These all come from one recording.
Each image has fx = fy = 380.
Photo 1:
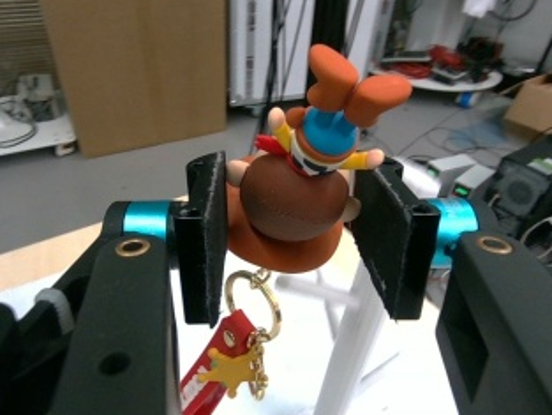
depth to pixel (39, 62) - 6 ft
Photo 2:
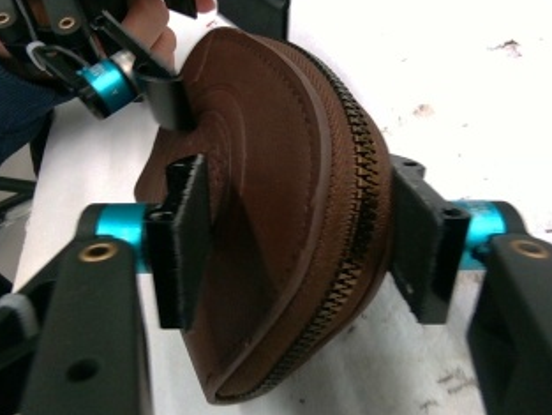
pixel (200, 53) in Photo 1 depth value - 6 ft
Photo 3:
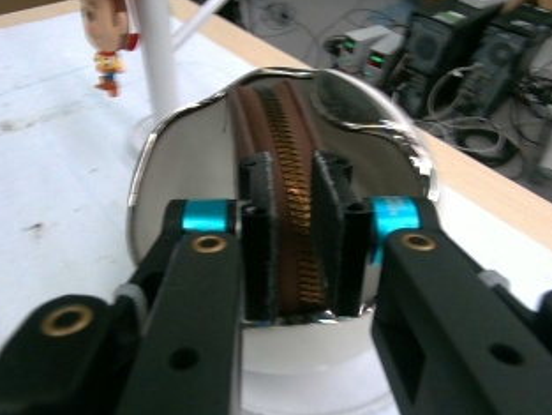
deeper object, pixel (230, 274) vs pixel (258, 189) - pixel (258, 189)
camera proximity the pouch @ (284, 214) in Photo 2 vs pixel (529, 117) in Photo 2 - the pouch @ (284, 214) in Photo 2
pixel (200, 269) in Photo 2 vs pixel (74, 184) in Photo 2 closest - pixel (200, 269) in Photo 2
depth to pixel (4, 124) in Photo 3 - 1 ft
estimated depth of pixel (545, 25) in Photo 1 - 8 ft
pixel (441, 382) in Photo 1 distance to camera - 1 ft
